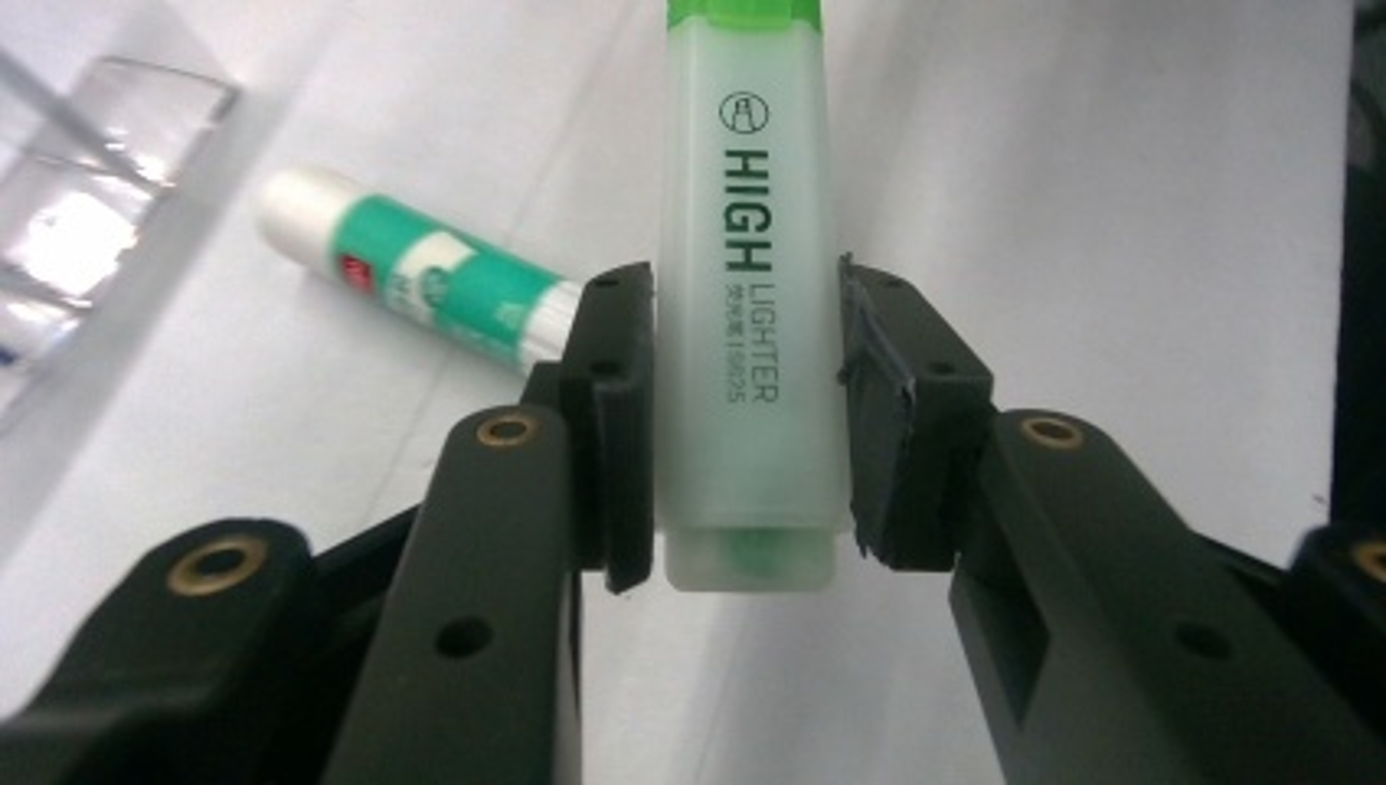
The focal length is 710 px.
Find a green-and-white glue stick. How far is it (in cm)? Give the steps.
Pixel: (446, 279)
Edges: (395, 308), (436, 219)
Size in the image = √((436 − 395)² + (308 − 219)²) = 98 px
True size ≈ 2.3 cm
Distance from the camera = focal length × true size / size in the image = 710 × 2.3 / 98 = 16.7 cm
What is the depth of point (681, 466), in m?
0.082
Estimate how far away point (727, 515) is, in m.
0.080
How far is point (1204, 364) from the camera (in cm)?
16.3
